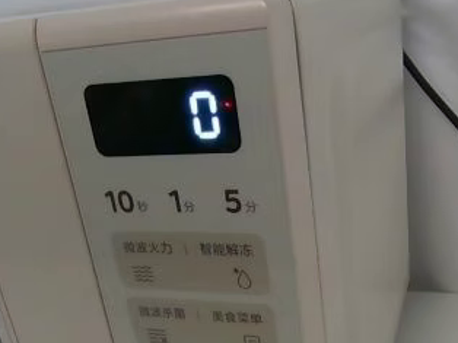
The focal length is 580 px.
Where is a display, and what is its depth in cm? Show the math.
Pixel: (162, 117)
Edge pixels: (159, 78), (165, 156)
Size in pixels = sqrt((165 - 159)^2 + (156 - 78)^2) = 78 px
Actual size: about 2.4 cm
Distance = focal length * actual size / size in pixels = 580 * 2.4 / 78 = 17.8 cm
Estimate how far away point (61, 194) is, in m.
0.206
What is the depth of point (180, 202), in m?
0.192
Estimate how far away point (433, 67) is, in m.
0.433
